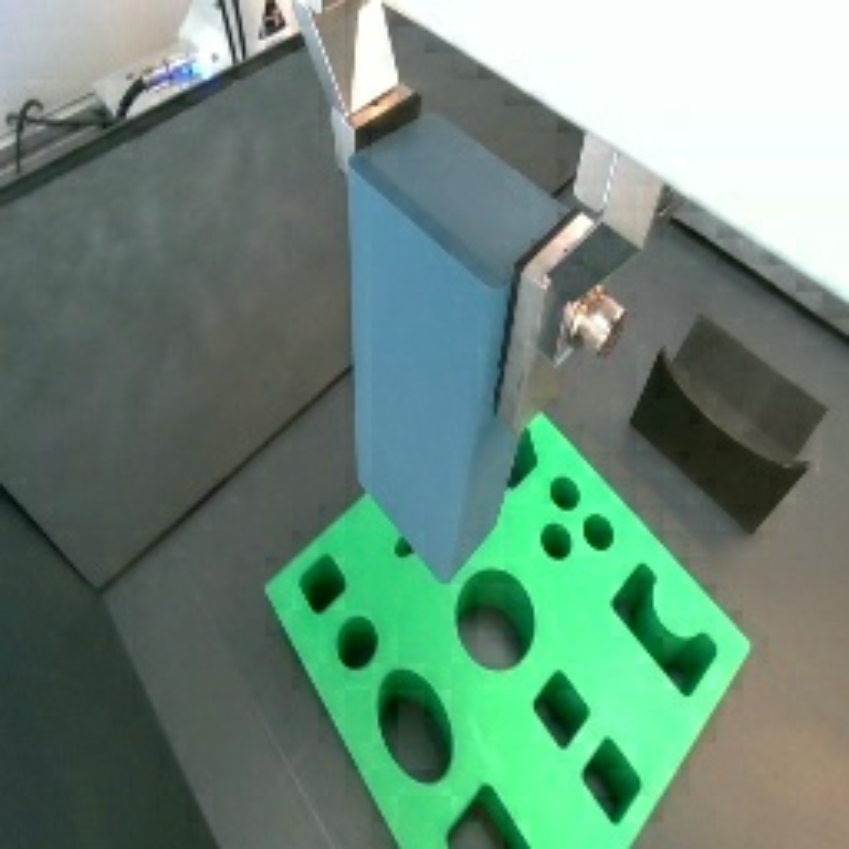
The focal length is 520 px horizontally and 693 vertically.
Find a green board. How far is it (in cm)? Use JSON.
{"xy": [568, 674], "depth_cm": 32.6}
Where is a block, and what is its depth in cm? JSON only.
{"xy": [439, 227], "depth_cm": 11.9}
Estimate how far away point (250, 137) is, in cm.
43.9
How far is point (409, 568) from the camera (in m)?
0.358
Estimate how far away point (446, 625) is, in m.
0.341
